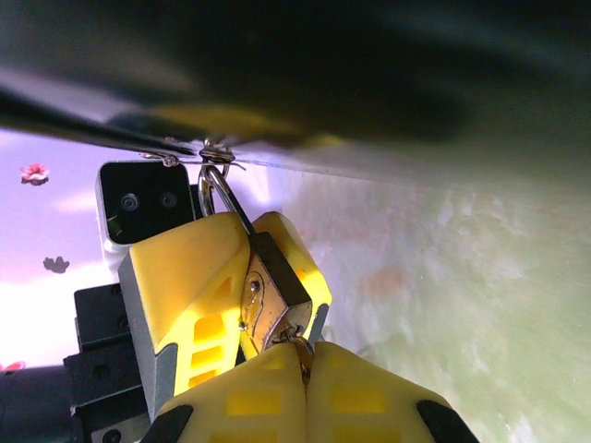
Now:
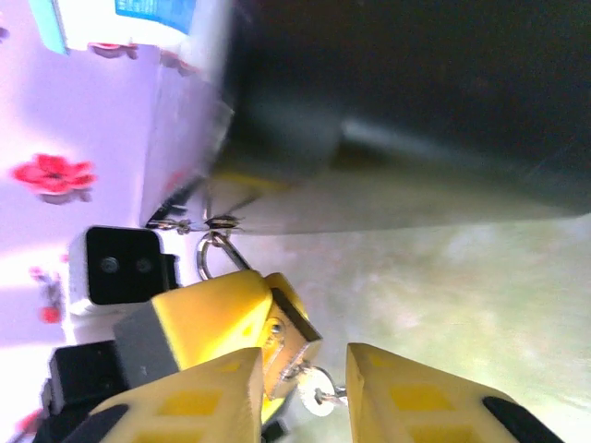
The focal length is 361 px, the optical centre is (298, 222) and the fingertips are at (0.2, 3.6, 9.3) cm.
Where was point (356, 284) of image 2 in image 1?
[444, 216]
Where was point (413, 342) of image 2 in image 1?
[513, 298]
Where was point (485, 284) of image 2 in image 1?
out of view
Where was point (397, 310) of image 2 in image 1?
[495, 255]
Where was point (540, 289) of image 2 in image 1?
out of view
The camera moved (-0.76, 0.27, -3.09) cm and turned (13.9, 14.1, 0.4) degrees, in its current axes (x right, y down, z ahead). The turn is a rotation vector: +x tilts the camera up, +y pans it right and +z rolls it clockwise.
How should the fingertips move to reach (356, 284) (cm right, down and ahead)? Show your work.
In image 1: (444, 216)
Lens distortion: small
Without the rotation = (444, 216) rotated by (-13.9, -14.1, -0.4) degrees = (350, 302)
Disparity in y = 302 − 284 = 18 px
Pixels from centre = 302 − 222 = 80 px
Depth = (focal length × move down − pixels from centre × move ahead) / disparity = (361 × 0.27 − 80 × (-3.09)) / 18 = (97.47 − (-247.2)) / 18 = 344.67 / 18 = 19.1 cm
Right of the camera = (x − centre x) × depth / focal length = (356 − 298) × 19.1 / 361 = 3.1 cm
Down from the camera = (y − centre y) × depth / focal length = (284 − 222) × 19.1 / 361 = 3.3 cm
Offset = (right, down, depth) − fingertips = (3.1, 3.3, 19.1) − (0.2, 3.6, 9.3) = (2.9, -0.3, 9.8) cm
Between the fingers? no
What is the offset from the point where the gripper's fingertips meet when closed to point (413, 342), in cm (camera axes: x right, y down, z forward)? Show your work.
In image 1: (513, 298)
Lens distortion: small
Without the rotation = (513, 298) rotated by (-13.9, -14.1, -0.4) degrees = (418, 381)
Disparity in y = 381 − 342 = 39 px
Pixels from centre = 381 − 222 = 159 px
Depth = (focal length × move down − pixels from centre × move ahead) / disparity = (361 × 0.27 − 159 × (-3.09)) / 39 = (97.47 − (-491.31)) / 39 = 588.78 / 39 = 15.1 cm
Right of the camera = (x − centre x) × depth / focal length = (413 − 298) × 15.1 / 361 = 4.8 cm
Down from the camera = (y − centre y) × depth / focal length = (342 − 222) × 15.1 / 361 = 5.0 cm
Offset = (right, down, depth) − fingertips = (4.8, 5.0, 15.1) − (0.2, 3.6, 9.3) = (4.6, 1.4, 5.8) cm
Between the fingers? no
